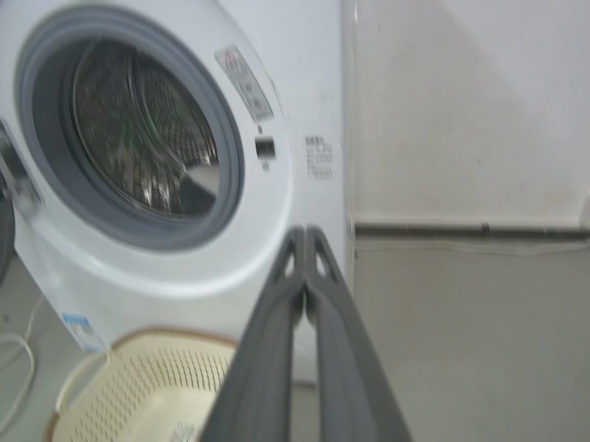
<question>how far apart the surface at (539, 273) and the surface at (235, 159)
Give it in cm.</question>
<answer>86.3 centimetres.</answer>
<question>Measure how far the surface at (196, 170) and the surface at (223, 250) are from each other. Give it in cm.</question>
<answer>25.5 centimetres.</answer>
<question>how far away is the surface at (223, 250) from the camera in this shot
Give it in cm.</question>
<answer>47.5 centimetres.</answer>
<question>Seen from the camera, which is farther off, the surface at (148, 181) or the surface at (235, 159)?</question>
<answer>The surface at (148, 181).</answer>
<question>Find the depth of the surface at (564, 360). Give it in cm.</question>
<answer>57.1 centimetres.</answer>
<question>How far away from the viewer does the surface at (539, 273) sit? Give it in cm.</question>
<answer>78.3 centimetres.</answer>
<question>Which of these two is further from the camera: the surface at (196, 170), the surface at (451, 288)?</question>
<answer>The surface at (451, 288).</answer>
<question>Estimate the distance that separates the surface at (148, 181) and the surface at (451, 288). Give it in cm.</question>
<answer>78.2 centimetres.</answer>
